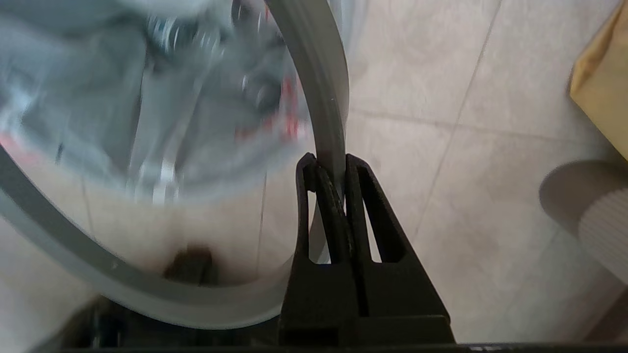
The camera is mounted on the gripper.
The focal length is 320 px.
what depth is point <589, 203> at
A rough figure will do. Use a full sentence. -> Seen from the camera, point <589, 203> lies at a depth of 507 millimetres.
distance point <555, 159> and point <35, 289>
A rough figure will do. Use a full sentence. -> From point <555, 159> to point <35, 289> it is 1045 millimetres.
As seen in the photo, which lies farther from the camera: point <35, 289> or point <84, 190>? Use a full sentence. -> Of point <35, 289> and point <84, 190>, the one farther from the camera is point <35, 289>.
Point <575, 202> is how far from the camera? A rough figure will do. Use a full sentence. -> Point <575, 202> is at a depth of 529 millimetres.
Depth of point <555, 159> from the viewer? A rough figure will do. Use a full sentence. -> The camera is separated from point <555, 159> by 573 millimetres.
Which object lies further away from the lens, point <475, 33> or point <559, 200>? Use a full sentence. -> Comparing how far point <475, 33> and point <559, 200> are from the camera, the farther is point <559, 200>.
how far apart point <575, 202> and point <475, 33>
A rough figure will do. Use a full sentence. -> The segment joining point <575, 202> and point <475, 33> has a length of 337 millimetres.
